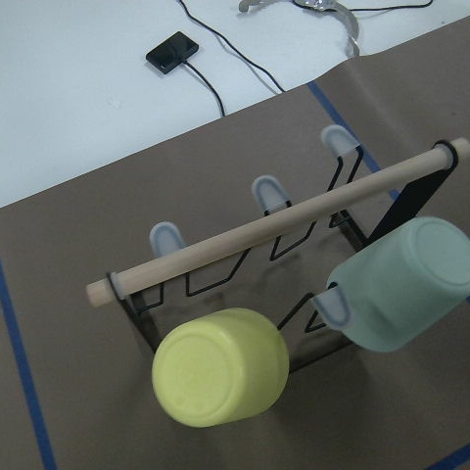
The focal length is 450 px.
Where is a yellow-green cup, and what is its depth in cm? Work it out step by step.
Pixel: (220, 367)
Endpoints: (206, 315), (234, 421)
Size in pixels = √((234 - 206)² + (421 - 315)²) = 110 px
Actual size ≈ 6.1 cm
Distance = focal length · actual size / size in pixels = 450 · 6.1 / 110 = 25.0 cm
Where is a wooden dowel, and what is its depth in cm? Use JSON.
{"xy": [277, 220], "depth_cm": 27.3}
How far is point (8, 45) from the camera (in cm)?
74.0
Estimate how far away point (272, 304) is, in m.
0.435
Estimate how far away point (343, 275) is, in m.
0.344
